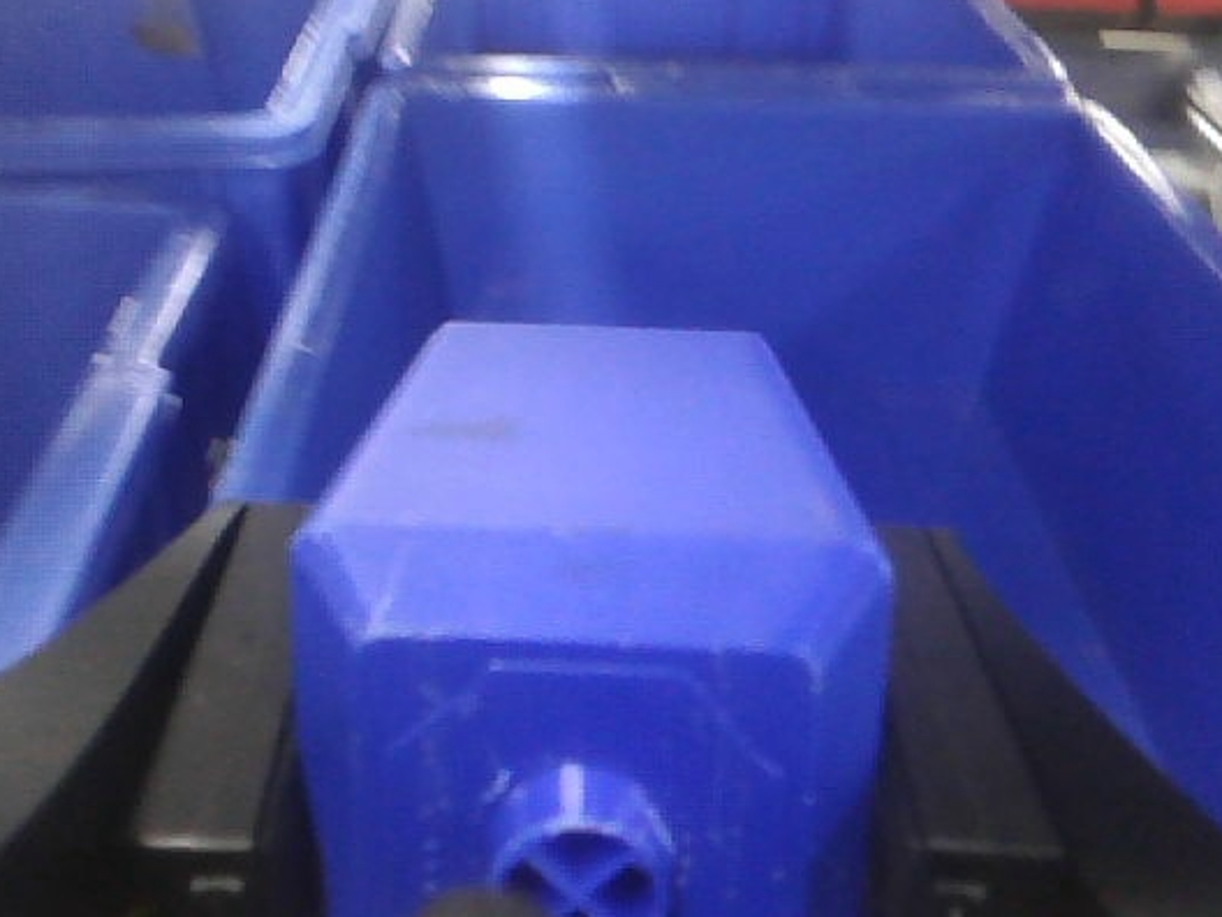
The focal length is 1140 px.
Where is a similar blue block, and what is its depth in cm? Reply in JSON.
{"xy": [595, 584], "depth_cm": 7.6}
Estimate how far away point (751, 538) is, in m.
0.079
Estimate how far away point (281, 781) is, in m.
0.078
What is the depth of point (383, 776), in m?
0.076
